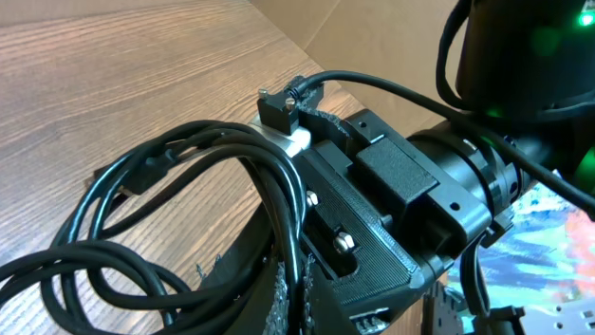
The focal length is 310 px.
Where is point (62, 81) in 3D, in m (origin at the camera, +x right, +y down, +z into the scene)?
(-0.307, -0.113, 0.400)

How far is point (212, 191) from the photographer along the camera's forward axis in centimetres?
43.3

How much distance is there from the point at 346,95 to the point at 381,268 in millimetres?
792

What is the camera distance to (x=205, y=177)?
1.441 ft

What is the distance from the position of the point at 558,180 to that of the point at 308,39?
79.7 cm

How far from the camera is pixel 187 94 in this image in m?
0.514

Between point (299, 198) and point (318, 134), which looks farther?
point (318, 134)

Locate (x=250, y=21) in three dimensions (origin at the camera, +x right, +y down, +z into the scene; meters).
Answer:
(-0.122, -0.374, 0.786)

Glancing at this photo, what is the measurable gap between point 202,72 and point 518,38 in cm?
53.4

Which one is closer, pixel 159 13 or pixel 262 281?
pixel 262 281

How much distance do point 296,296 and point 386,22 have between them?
2.606 ft

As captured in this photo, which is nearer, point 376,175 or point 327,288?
point 327,288

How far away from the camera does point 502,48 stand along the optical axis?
4.88 inches

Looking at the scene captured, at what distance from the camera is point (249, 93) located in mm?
610

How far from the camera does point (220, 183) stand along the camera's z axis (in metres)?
0.450

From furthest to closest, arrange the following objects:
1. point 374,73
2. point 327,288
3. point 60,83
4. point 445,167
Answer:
1. point 374,73
2. point 60,83
3. point 445,167
4. point 327,288

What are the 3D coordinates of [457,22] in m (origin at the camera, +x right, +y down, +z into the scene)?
(0.074, -0.067, 0.140)

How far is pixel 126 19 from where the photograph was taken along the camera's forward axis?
53.4cm

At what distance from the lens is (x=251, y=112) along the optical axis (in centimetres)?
58.2

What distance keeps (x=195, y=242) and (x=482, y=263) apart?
39.39 inches

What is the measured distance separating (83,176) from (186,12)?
1.476 feet

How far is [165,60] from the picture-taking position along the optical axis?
0.532 meters

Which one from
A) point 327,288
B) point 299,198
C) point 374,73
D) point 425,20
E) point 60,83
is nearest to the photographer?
point 327,288
